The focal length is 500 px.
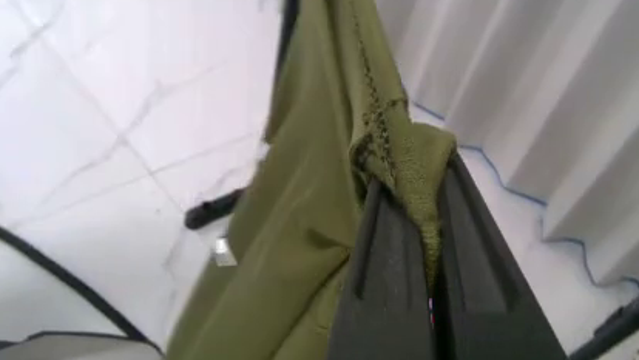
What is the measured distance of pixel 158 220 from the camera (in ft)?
3.85

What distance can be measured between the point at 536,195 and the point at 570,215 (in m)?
0.15

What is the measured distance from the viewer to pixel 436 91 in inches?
59.60

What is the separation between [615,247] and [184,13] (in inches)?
59.50

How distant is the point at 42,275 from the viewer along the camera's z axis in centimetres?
103.5

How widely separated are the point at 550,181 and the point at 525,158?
98 mm

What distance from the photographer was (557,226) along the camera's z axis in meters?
1.28

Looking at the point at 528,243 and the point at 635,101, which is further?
the point at 528,243

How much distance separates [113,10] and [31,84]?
0.42 meters

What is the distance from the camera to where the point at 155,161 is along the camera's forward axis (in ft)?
4.21

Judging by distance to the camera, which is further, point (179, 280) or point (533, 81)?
point (533, 81)

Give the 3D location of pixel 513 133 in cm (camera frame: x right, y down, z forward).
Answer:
(54.7, -13.1, 135.7)

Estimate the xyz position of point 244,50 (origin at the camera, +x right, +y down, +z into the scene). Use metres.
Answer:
(-0.241, -0.424, 1.651)

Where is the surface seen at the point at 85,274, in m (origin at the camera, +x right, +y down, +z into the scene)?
(-0.469, 0.190, 1.059)

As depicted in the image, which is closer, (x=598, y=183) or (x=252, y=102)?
(x=598, y=183)

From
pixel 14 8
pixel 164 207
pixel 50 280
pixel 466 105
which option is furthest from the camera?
pixel 14 8

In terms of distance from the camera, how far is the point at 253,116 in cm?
145.0

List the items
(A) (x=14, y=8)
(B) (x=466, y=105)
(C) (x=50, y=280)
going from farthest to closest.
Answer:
(A) (x=14, y=8) → (B) (x=466, y=105) → (C) (x=50, y=280)

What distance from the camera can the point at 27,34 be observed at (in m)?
1.51

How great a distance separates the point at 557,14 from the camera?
1141mm

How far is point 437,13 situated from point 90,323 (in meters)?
1.14

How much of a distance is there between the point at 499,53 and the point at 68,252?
1.11 meters

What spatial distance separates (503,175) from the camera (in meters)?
1.41
